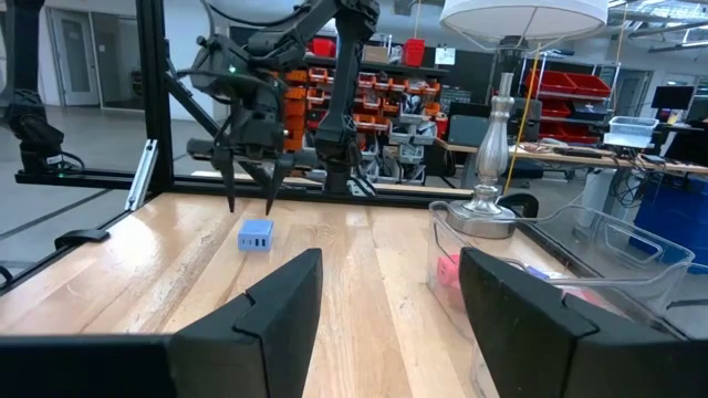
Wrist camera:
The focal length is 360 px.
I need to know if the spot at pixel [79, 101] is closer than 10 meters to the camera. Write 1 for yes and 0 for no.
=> 1
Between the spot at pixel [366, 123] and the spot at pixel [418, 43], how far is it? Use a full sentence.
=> The vector from the spot at pixel [418, 43] to the spot at pixel [366, 123] has a length of 0.58 meters.
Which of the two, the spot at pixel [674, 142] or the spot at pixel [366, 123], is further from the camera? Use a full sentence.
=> Of the two, the spot at pixel [674, 142] and the spot at pixel [366, 123], the farther is the spot at pixel [674, 142].
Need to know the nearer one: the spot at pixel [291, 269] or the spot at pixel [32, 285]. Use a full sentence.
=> In the comparison between the spot at pixel [291, 269] and the spot at pixel [32, 285], the closer to the camera is the spot at pixel [291, 269].
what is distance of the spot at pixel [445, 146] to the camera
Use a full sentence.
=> The distance between the lens and the spot at pixel [445, 146] is 2.22 meters.
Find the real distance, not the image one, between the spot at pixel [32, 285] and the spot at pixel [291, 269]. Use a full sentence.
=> The distance of the spot at pixel [32, 285] from the spot at pixel [291, 269] is about 0.47 meters.
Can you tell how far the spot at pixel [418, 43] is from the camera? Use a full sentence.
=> From the viewpoint of this photo, the spot at pixel [418, 43] is 2.20 meters away.
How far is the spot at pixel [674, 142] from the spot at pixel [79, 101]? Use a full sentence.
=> The vector from the spot at pixel [674, 142] to the spot at pixel [79, 101] has a length of 6.62 meters.
